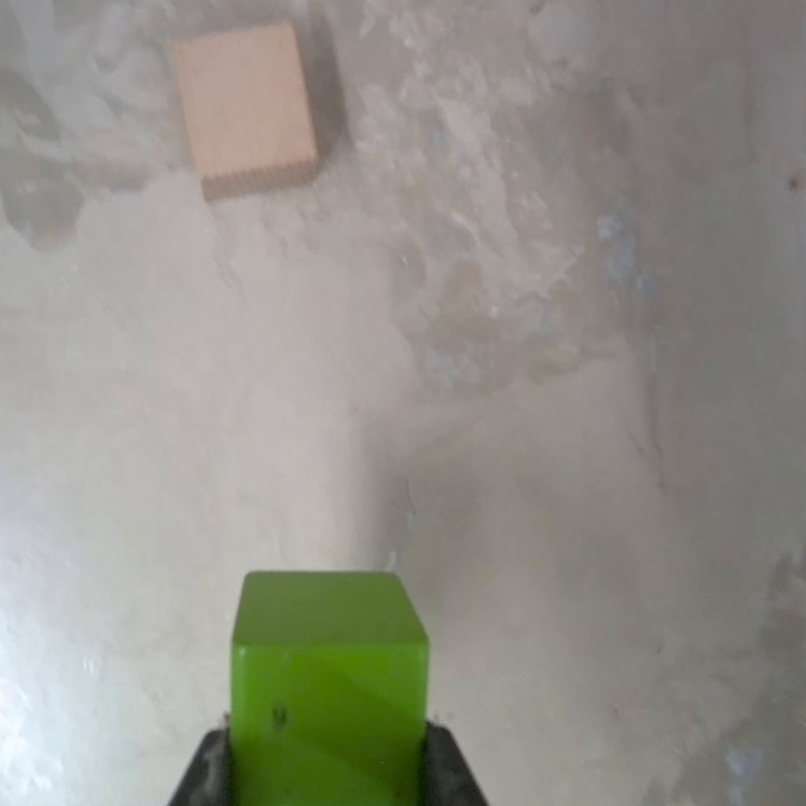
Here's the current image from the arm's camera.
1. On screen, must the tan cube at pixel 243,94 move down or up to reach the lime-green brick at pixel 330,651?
down
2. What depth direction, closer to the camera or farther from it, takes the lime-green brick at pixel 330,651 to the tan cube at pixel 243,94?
farther
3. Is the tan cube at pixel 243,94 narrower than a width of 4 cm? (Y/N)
Y
